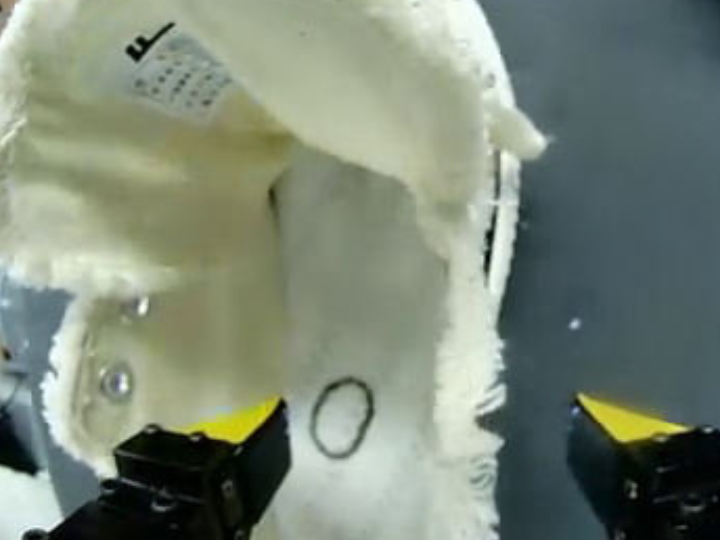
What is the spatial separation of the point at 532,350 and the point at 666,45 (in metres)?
0.153

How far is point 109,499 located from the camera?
6.7 centimetres

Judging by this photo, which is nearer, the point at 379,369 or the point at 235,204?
the point at 235,204

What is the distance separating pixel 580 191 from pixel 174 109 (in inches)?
5.67

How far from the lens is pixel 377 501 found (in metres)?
0.156

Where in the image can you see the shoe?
[268,214]

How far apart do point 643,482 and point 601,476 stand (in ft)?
0.067

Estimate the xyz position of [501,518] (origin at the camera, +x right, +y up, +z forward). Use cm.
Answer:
(5.5, -10.5, 15.8)

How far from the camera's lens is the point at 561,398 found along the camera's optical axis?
0.155 m

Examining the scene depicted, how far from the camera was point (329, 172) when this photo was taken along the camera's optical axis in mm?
171

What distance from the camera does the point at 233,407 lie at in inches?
5.26

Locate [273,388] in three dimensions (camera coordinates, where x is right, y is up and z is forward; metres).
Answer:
(-0.032, -0.043, 0.156)

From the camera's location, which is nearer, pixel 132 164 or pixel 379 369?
pixel 132 164

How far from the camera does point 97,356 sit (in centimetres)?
8.3

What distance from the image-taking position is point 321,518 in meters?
0.160

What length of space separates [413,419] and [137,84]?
5.33 inches

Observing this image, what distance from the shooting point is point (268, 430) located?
4.16 inches

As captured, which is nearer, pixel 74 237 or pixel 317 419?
pixel 74 237
